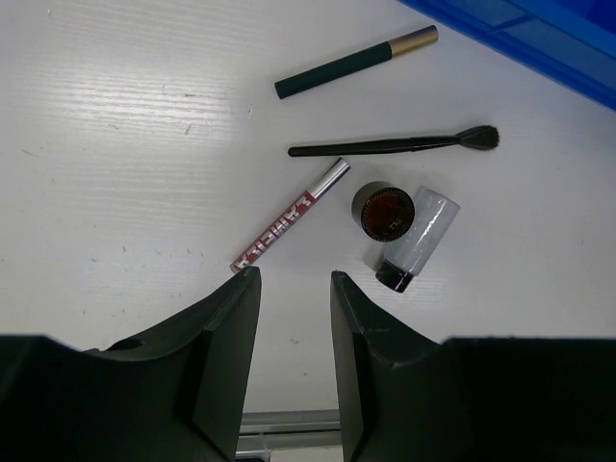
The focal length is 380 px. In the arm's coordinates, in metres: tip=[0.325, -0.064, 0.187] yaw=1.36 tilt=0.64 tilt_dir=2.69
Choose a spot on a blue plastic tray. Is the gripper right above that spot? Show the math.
Blue plastic tray: pixel (563, 38)
Where the gripper would land: (265, 200)
Error right in the image: about 0.194 m
Error up in the image: about 0.117 m
Image right, in the arm's axes = (cos(yaw), sin(yaw)) = (cos(1.36), sin(1.36)) = (0.209, 0.978)
Image up, in the arm's axes = (-sin(yaw), cos(yaw)) = (-0.978, 0.209)
Move = error right * image right + error up * image up = 0.194 * (0.209, 0.978) + 0.117 * (-0.978, 0.209) = (-0.074, 0.214) m
New position = tip + move = (0.325, -0.064) + (-0.074, 0.214) = (0.251, 0.150) m
Distance to move = sqrt((-0.074)^2 + 0.214^2) = 0.226 m
Lined up (within 0.02 m)? 0.226 >= 0.02, so no
